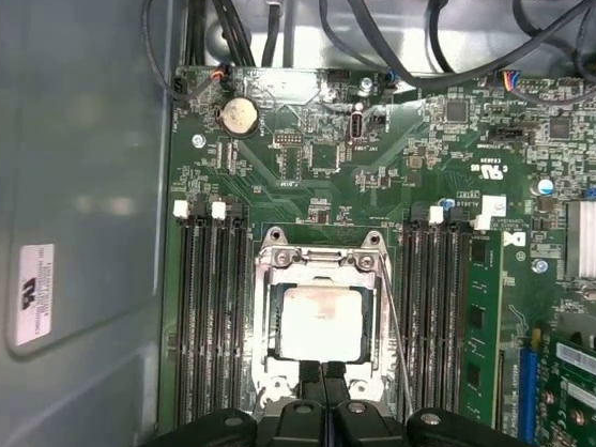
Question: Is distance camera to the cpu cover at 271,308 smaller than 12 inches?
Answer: Yes.

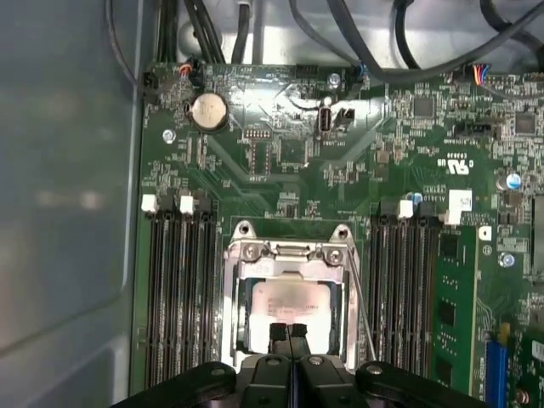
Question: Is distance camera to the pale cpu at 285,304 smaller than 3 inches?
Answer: No.

